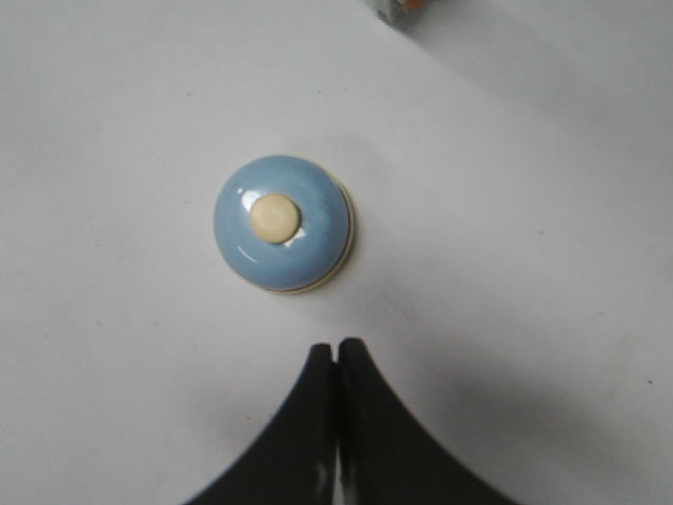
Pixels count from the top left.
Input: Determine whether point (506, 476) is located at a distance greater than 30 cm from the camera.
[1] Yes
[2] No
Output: [2] No
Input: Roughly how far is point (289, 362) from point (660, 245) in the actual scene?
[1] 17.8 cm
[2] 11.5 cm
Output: [1] 17.8 cm
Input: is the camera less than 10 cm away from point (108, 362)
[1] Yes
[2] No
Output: [2] No
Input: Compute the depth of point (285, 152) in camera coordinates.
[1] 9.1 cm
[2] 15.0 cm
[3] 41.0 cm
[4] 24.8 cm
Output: [4] 24.8 cm
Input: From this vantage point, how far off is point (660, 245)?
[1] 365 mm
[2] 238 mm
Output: [2] 238 mm
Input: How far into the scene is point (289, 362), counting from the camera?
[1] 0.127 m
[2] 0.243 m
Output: [2] 0.243 m
